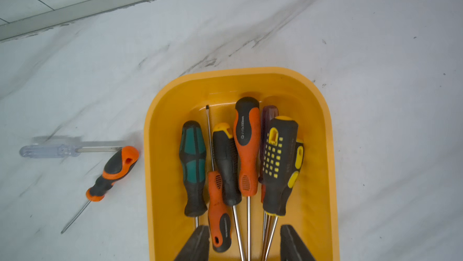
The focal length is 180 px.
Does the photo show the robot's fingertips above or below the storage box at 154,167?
below
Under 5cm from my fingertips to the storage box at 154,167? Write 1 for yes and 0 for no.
0
